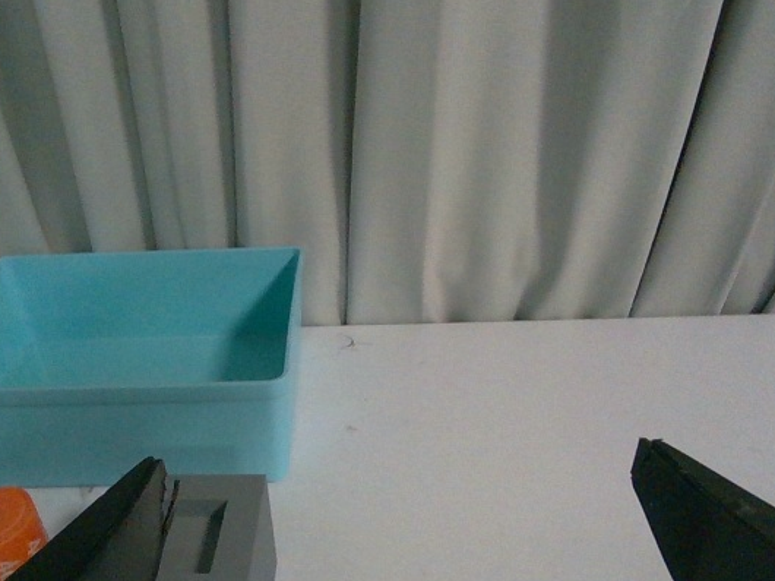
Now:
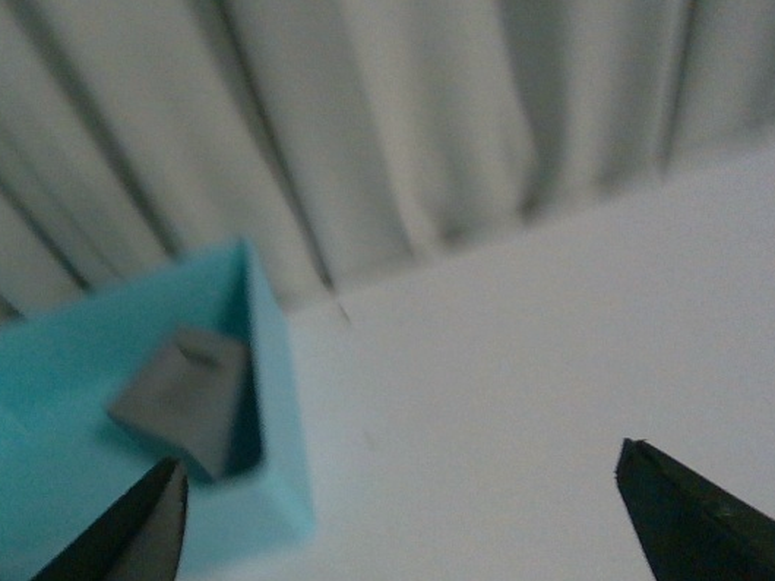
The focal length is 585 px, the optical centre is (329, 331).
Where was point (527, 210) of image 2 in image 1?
[520, 318]
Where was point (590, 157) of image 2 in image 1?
[579, 287]
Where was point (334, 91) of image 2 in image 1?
[408, 157]
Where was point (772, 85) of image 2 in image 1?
[724, 278]
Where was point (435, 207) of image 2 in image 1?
[450, 284]
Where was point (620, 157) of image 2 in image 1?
[603, 296]
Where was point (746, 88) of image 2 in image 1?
[705, 273]
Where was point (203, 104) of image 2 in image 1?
[310, 134]
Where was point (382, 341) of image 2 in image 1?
[378, 367]
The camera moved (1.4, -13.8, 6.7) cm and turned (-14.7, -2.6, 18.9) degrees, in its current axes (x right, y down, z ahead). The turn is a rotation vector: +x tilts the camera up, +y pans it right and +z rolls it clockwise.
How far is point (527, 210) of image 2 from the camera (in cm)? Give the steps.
In image 1: (520, 318)
Lens distortion: small
With the camera's turn undone = (520, 318) rotated by (14.7, 2.6, -18.9) degrees = (519, 93)
Disparity in y = 93 - 210 = -117 px
Pixels from centre = 93 - 331 = -238 px
Depth = (focal length * move down - pixels from centre * move ahead) / disparity = (585 * (-13.8) - (-238) * 6.7) / (-117) = (-8073 - (-1594.6)) / (-117) = -6478.4 / (-117) = 55.4 cm
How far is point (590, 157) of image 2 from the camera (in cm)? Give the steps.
In image 1: (579, 287)
Lens distortion: small
With the camera's turn undone = (579, 287) rotated by (14.7, 2.6, -18.9) degrees = (574, 36)
Disparity in y = 36 - 157 = -121 px
Pixels from centre = 36 - 331 = -295 px
Depth = (focal length * move down - pixels from centre * move ahead) / disparity = (585 * (-13.8) - (-295) * 6.7) / (-121) = (-8073 - (-1976.5)) / (-121) = -6096.5 / (-121) = 50.4 cm
